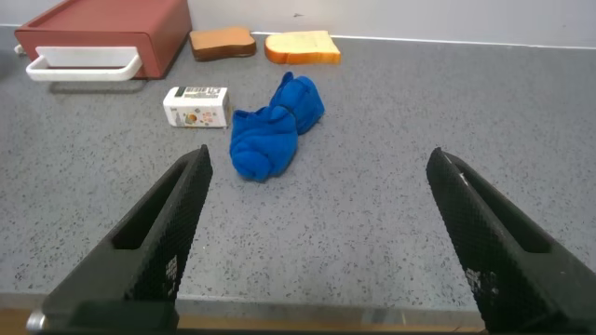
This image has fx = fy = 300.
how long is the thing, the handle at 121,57 0.154 m
